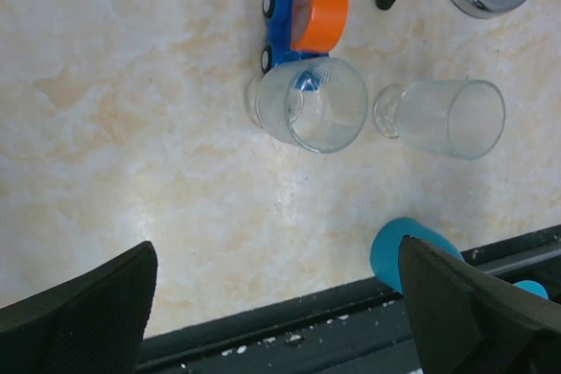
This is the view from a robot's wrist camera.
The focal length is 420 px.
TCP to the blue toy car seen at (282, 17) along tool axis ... 25.8 cm
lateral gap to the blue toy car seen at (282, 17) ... 0.1 cm left
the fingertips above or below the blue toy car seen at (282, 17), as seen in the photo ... below
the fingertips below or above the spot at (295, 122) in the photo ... below
